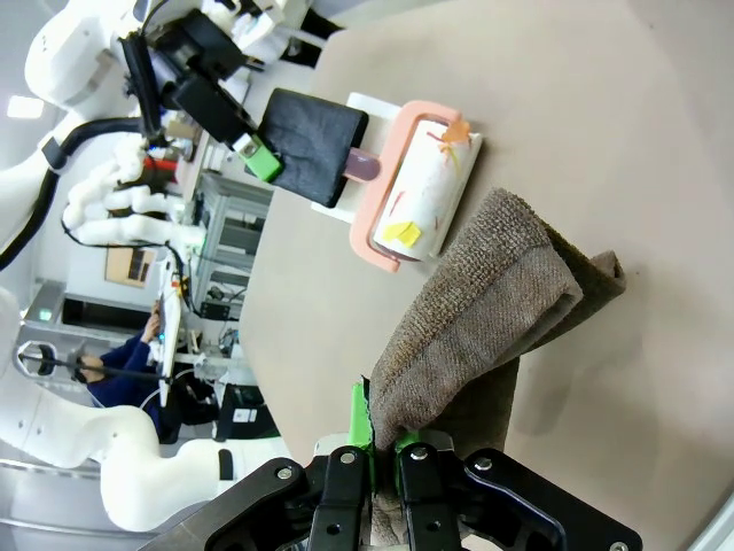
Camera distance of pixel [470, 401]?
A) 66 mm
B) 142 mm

B) 142 mm

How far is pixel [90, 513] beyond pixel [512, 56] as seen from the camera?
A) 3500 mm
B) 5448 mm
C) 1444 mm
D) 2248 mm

D) 2248 mm

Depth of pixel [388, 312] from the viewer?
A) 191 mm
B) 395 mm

B) 395 mm

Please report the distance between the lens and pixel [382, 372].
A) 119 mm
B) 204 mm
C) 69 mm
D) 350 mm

A) 119 mm

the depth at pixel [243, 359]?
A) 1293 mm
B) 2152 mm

B) 2152 mm

